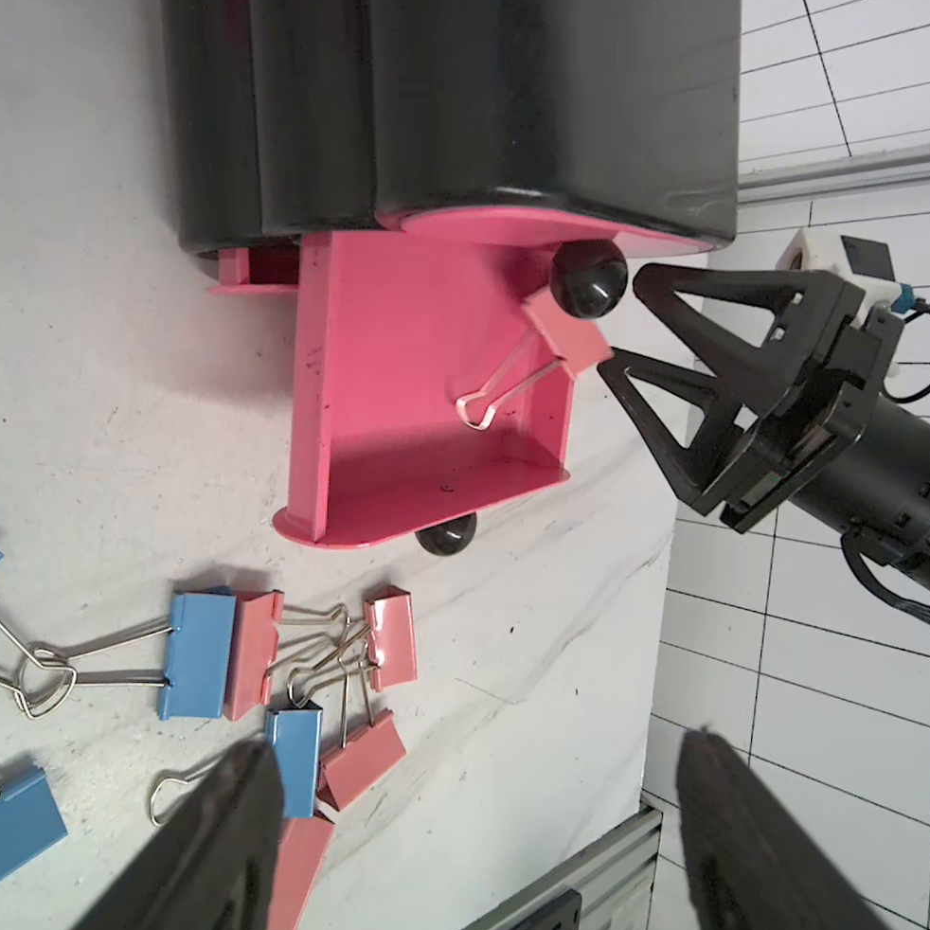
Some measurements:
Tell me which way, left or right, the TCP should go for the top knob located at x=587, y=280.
right
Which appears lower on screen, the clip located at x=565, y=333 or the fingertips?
the fingertips
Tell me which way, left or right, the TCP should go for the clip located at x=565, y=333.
right
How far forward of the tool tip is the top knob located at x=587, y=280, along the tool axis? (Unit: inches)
approx. 6.8 inches
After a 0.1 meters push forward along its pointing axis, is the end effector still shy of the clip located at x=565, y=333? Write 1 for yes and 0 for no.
1
